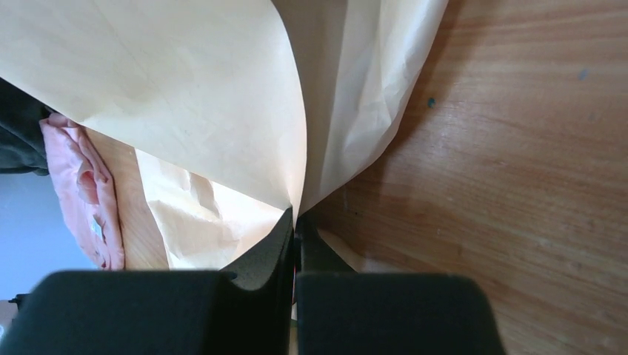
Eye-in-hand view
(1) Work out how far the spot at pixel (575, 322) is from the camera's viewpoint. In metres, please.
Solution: It's roughly 0.085 metres from the lens.
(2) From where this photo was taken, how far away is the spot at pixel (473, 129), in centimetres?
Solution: Looks like 9.1 centimetres.
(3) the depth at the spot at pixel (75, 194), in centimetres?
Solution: Estimated at 50.3 centimetres.
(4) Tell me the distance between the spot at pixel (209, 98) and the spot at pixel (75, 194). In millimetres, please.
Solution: About 484 millimetres apart.
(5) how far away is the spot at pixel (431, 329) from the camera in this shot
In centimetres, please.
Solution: Close to 3.0 centimetres.
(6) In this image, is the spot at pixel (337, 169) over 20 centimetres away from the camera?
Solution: no
